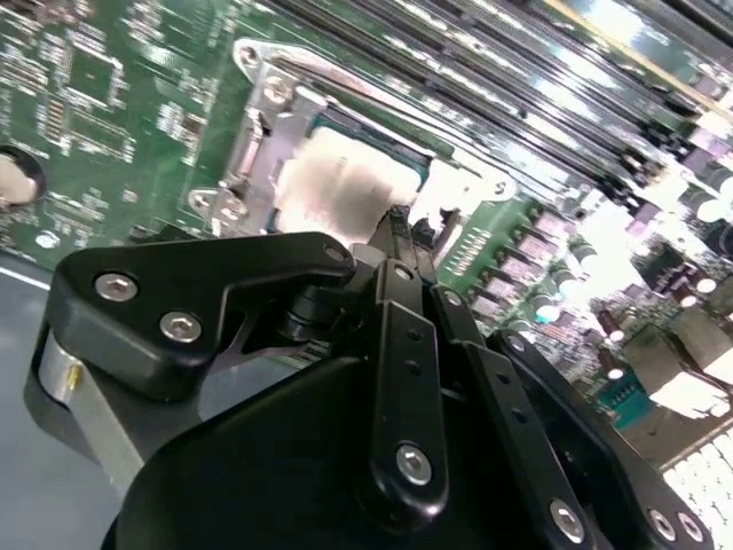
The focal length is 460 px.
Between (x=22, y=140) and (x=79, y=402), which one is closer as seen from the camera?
(x=79, y=402)

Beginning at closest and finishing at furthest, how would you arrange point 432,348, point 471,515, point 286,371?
point 471,515 < point 432,348 < point 286,371

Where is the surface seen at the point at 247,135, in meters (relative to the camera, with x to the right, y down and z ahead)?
(-0.039, -0.045, 0.150)

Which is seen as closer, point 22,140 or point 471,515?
point 471,515

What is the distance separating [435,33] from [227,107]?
0.232 feet

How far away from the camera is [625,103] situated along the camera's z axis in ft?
0.46

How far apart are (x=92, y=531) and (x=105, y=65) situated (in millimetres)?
261

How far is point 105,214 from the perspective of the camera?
176 mm

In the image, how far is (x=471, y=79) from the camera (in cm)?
14.0

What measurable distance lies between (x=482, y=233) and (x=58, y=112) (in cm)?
15.6

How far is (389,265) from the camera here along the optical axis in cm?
12.1

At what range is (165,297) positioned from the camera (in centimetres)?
7.5

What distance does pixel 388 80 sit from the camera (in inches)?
5.57

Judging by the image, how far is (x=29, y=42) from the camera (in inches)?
5.64

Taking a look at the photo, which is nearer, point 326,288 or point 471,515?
point 471,515

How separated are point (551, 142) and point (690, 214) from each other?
6.2cm

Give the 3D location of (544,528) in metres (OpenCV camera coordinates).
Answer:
(0.024, 0.035, 0.061)

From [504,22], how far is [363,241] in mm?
83

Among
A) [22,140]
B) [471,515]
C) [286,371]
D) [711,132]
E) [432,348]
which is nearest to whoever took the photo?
[471,515]

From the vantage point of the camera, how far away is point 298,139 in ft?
0.48

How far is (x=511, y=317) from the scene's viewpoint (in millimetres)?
191

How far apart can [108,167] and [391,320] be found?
0.13 meters

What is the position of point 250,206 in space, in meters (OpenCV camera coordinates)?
(-0.041, -0.024, 0.163)
